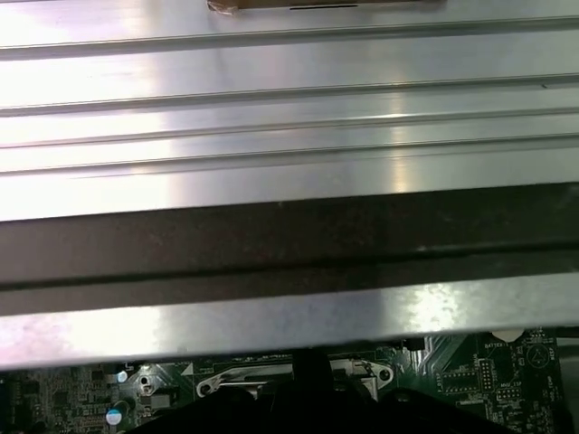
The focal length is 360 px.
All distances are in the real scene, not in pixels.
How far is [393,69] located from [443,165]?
0.226 feet

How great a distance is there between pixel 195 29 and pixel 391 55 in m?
0.126

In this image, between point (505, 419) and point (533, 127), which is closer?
point (505, 419)

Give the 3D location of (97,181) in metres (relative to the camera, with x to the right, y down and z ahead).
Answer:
(-0.118, -0.025, 0.218)

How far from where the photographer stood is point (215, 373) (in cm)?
18.6

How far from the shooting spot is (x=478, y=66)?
229mm

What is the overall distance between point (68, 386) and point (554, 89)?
338 mm

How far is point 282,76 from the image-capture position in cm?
22.4

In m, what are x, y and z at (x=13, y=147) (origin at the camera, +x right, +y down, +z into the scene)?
(-0.170, -0.045, 0.217)

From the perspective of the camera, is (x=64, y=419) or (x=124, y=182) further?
(x=124, y=182)

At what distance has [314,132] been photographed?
224 mm

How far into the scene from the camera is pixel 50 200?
216 mm

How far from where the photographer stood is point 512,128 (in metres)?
0.228

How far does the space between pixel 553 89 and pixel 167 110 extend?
0.248 metres

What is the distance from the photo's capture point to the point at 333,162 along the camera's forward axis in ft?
0.733

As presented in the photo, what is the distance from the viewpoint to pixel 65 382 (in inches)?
7.25

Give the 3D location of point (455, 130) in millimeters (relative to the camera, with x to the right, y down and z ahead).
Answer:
(105, -58, 226)

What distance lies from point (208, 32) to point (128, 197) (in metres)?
0.116

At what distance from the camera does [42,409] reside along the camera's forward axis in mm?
183

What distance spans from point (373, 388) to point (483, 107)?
184mm

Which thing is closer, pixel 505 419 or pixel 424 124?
pixel 505 419
